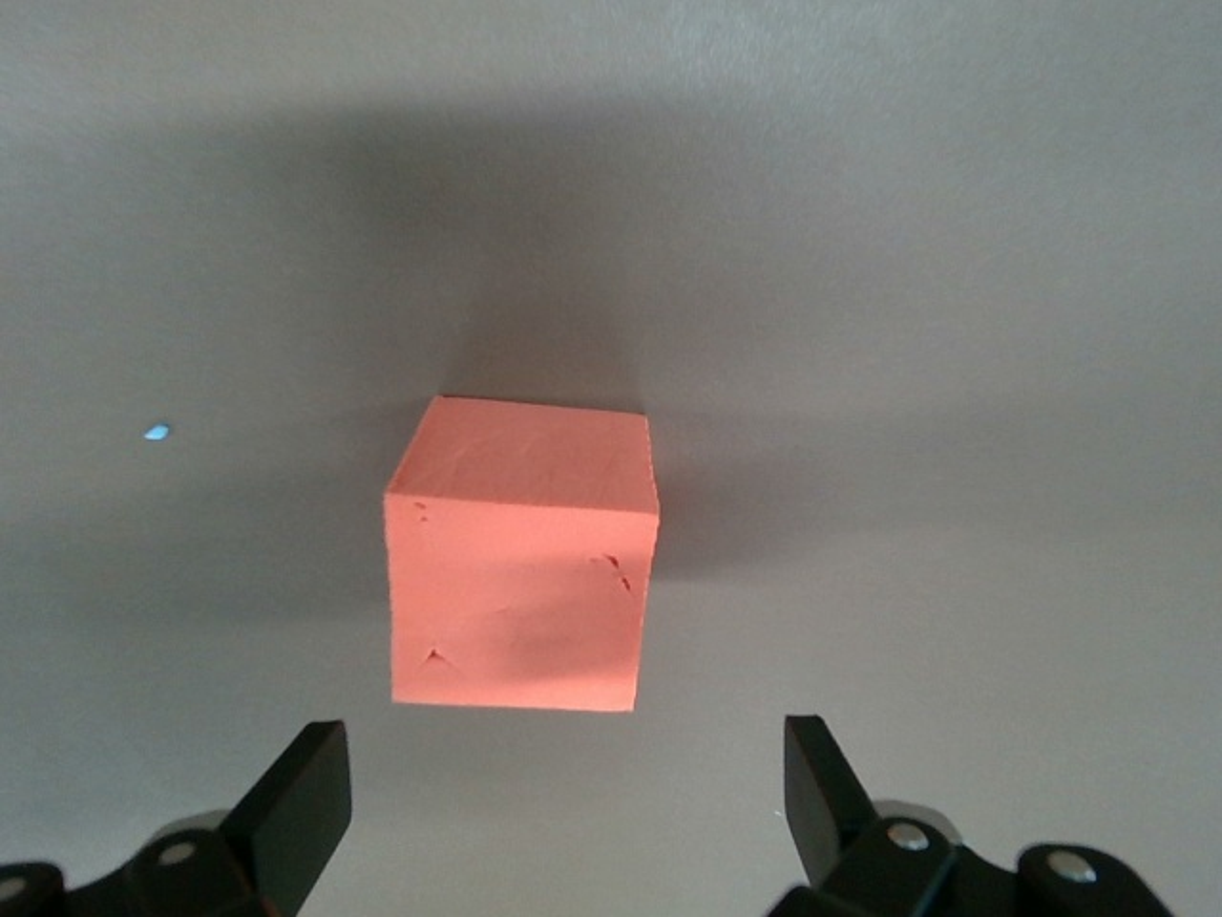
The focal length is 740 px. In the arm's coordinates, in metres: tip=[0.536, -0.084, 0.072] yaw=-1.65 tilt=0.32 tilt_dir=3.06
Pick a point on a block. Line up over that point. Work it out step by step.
Block: at (520, 554)
Spot straight below the gripper: (572, 642)
Gap right in the picture ≈ -0.012 m
Gap up in the picture ≈ 0.026 m
Picture right, in the arm's axes = (cos(yaw), sin(yaw)) = (cos(-1.65), sin(-1.65)) = (-0.079, -0.997)
Picture up, in the arm's axes = (-sin(yaw), cos(yaw)) = (0.997, -0.079)
Move = gap right * picture right + gap up * picture up = -0.012 * (-0.079, -0.997) + 0.026 * (0.997, -0.079) = (0.027, 0.010) m
Target = tip + move = (0.536, -0.084) + (0.027, 0.010) = (0.563, -0.074) m
Distance to move = sqrt(0.027^2 + 0.010^2) = 0.029 m
Already lined up (within 0.02 m)? 0.029 >= 0.02, so no
